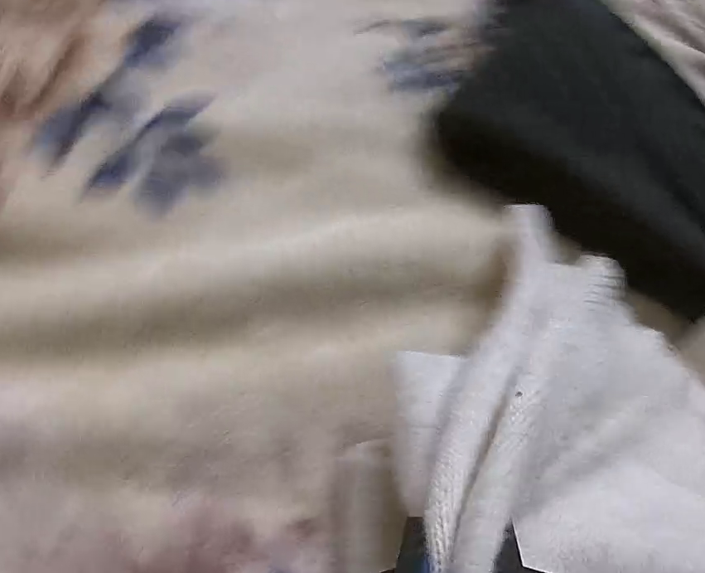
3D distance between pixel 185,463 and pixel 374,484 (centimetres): 6
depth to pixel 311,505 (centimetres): 14
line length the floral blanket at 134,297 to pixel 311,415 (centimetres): 7
